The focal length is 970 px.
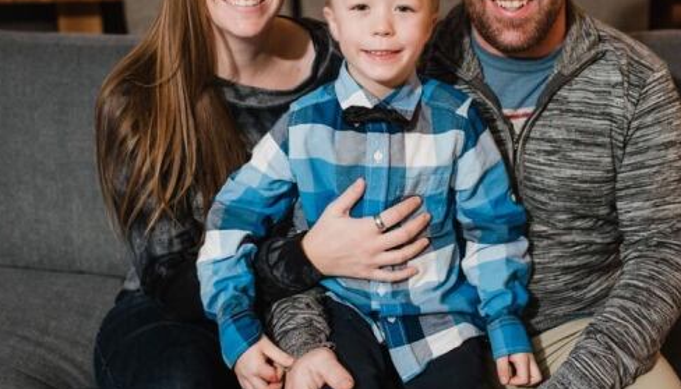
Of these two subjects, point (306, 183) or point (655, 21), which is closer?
point (306, 183)

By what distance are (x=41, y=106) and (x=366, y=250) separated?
82 centimetres

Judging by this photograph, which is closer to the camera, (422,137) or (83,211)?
(422,137)

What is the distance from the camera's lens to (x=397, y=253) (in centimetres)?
132

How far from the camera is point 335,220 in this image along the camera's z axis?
1.32 metres

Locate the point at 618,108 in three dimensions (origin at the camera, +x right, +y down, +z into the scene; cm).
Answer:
(41, -13, 140)

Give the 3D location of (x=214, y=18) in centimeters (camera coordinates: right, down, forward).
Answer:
(-19, -27, 148)

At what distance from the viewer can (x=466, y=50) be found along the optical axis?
1494 millimetres

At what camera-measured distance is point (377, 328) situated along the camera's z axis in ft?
4.52

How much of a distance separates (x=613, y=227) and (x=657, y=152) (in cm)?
16

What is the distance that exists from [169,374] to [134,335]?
133 millimetres

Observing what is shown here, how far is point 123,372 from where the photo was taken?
145 cm

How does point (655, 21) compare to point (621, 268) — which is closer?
point (621, 268)

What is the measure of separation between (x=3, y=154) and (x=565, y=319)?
3.50ft

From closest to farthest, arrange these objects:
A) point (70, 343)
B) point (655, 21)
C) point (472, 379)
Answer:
point (472, 379)
point (70, 343)
point (655, 21)

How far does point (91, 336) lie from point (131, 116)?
0.45m

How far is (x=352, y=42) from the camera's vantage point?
131 cm

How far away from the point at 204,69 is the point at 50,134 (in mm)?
463

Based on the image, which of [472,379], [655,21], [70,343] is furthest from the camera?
[655,21]

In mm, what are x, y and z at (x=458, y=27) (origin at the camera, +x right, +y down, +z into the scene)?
(188, -267, 1524)

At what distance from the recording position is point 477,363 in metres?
1.33

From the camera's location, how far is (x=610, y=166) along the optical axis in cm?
142

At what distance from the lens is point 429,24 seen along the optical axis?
132 centimetres
